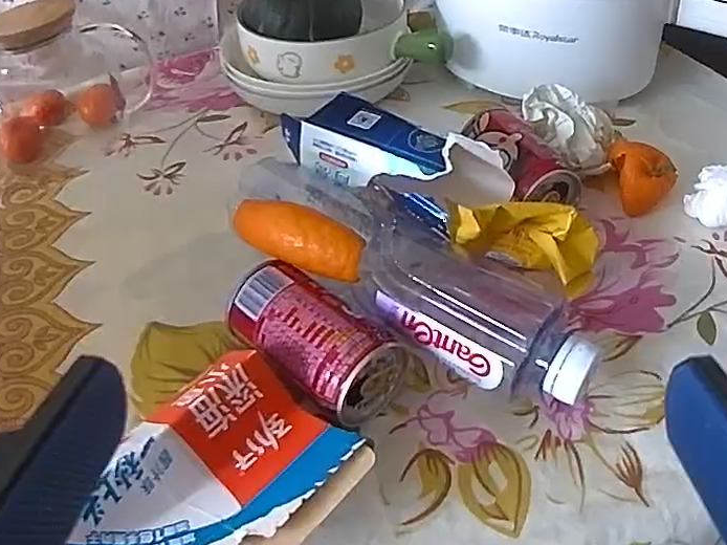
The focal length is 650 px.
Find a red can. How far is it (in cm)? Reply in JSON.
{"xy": [317, 341], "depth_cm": 29.0}
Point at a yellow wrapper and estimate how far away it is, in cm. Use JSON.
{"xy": [527, 236], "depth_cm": 34.9}
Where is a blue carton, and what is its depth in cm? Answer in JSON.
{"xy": [370, 142], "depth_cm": 36.5}
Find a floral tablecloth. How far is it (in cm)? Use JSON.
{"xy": [527, 529], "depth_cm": 25.2}
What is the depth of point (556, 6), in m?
0.48
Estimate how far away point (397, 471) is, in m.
0.28
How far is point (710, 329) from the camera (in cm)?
33.8
